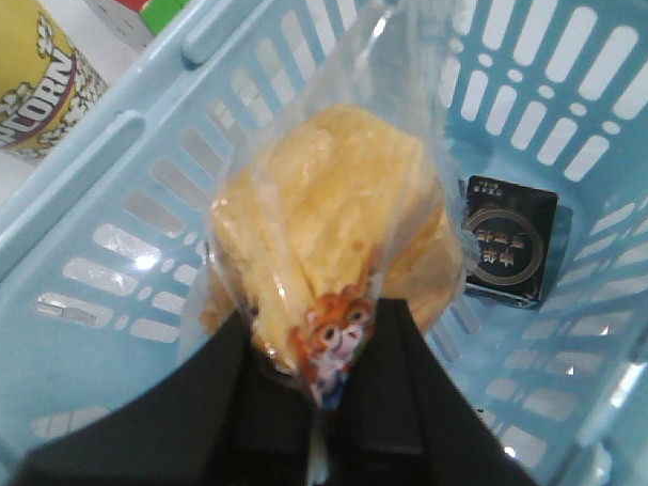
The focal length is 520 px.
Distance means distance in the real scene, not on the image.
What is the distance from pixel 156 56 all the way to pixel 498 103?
205 millimetres

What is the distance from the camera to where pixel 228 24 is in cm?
22.3

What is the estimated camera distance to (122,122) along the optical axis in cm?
21.0

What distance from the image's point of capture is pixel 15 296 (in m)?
0.215

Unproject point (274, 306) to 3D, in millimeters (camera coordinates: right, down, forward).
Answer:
(-9, 11, 92)

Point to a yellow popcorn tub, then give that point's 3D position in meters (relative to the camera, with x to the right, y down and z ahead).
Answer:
[21, 80], at (-0.181, -0.097, 0.312)

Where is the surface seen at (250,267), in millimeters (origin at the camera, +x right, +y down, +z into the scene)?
(-14, 5, 98)

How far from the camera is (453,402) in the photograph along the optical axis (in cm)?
8.3

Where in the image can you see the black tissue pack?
[506, 240]

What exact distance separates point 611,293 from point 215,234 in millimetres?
178

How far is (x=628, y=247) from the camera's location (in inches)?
9.38

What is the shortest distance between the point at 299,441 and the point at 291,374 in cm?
1.2

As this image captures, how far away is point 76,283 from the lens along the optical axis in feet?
0.783

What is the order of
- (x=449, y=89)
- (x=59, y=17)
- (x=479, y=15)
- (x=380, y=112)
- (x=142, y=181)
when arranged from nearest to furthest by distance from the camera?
(x=380, y=112) → (x=142, y=181) → (x=479, y=15) → (x=449, y=89) → (x=59, y=17)

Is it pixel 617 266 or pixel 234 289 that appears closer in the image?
pixel 234 289

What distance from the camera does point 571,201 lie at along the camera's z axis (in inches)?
13.45

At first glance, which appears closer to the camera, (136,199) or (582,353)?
(582,353)

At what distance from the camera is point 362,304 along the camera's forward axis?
3.72 inches
